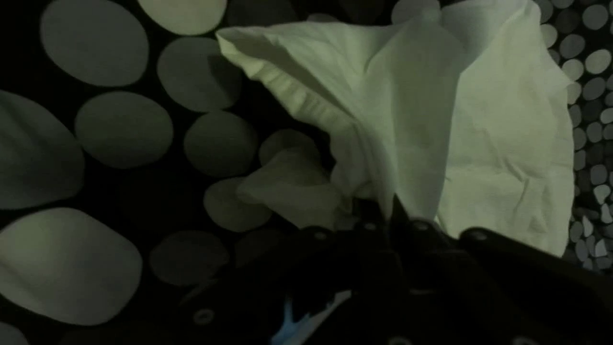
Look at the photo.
[INFO] closer to viewer the surface at (185, 264) vs the surface at (477, 235): the surface at (477, 235)
[INFO] depth reading for the surface at (272, 97): 27.2 centimeters
[INFO] estimated depth of the surface at (67, 133): 22.5 centimeters
